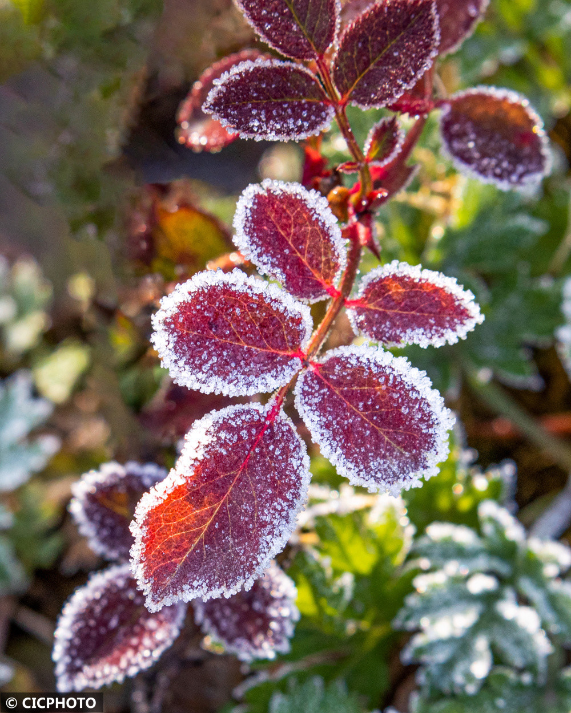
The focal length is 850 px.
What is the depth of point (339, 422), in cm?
10.2
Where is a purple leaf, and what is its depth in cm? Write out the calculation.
Position in the image: (111, 632)
Endpoints: (55, 672), (182, 603)
Apparent size = sqrt((182 - 55)**2 + (672 - 603)**2) = 145 px
Physical size ~ 2.2 cm
Depth = focal length * physical size / apparent size = 850 * 2.2 / 145 = 12.9 cm
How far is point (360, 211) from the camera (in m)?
0.116
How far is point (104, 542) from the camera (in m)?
0.138
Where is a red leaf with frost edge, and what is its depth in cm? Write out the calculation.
Position in the image: (221, 506)
Endpoints: (148, 607), (285, 416)
Apparent size = sqrt((285 - 148)**2 + (607 - 416)**2) = 235 px
Physical size ~ 2.7 cm
Depth = focal length * physical size / apparent size = 850 * 2.7 / 235 = 9.8 cm
